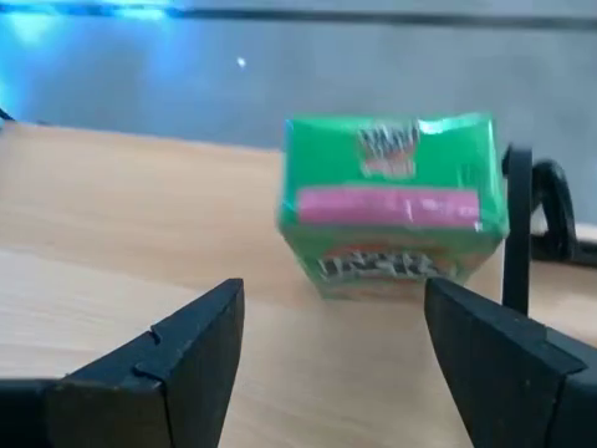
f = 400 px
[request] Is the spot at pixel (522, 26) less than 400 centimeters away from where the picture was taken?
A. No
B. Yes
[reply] B.
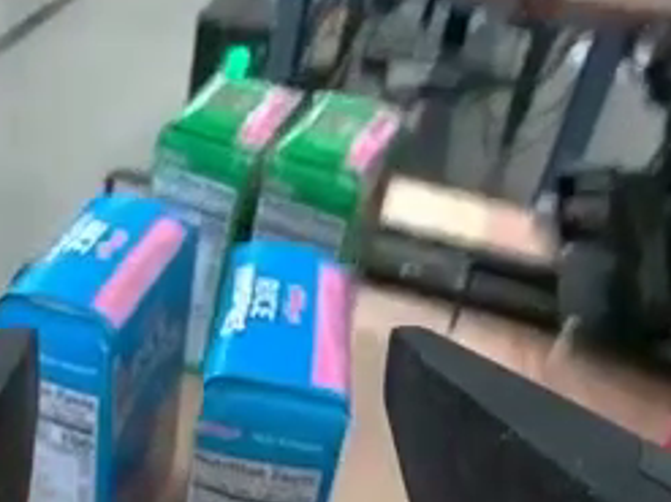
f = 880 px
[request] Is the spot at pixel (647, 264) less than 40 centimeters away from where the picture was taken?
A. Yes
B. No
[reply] B.
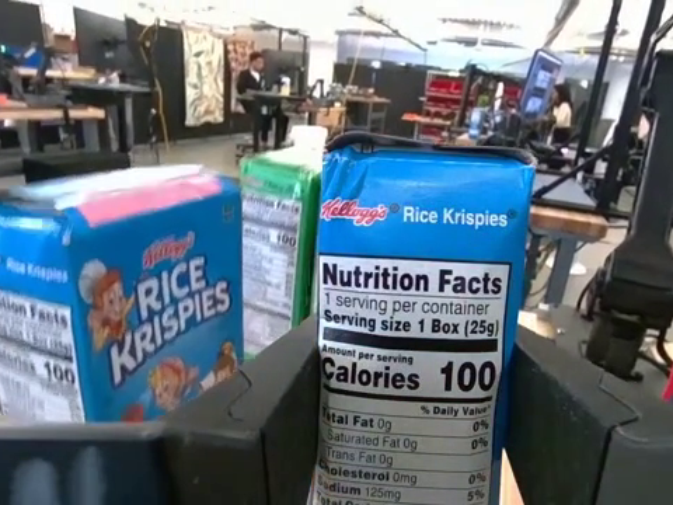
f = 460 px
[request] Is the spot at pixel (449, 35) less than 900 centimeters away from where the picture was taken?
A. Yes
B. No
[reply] A.
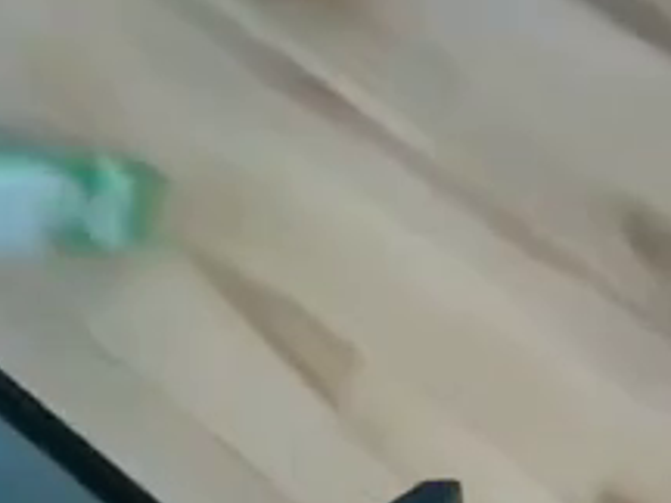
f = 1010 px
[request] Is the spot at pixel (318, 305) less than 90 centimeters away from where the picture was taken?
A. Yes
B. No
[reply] A.
